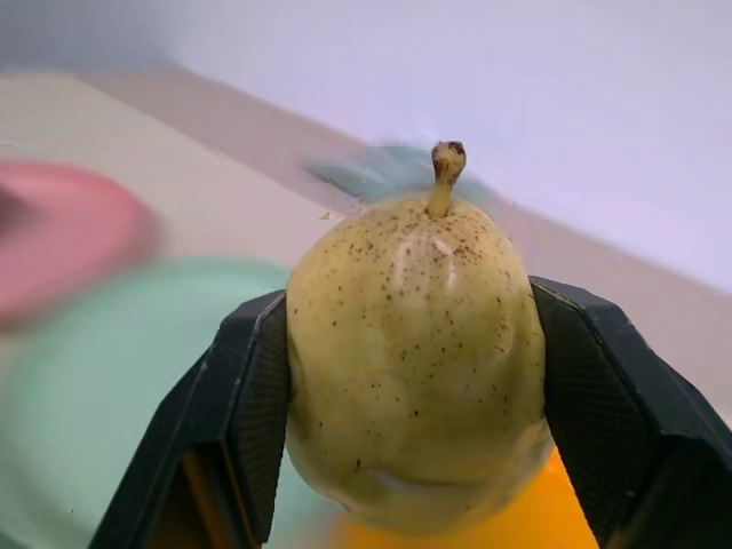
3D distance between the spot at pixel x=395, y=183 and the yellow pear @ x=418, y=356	16.6 in.
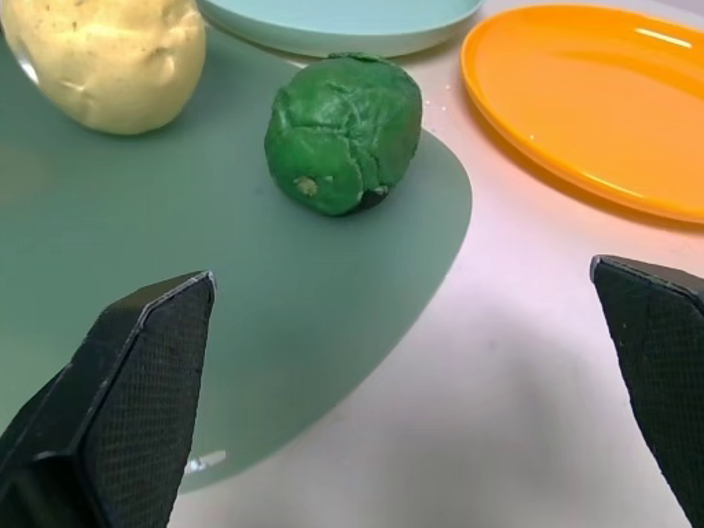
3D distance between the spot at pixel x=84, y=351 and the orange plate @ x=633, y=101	12.3 in.
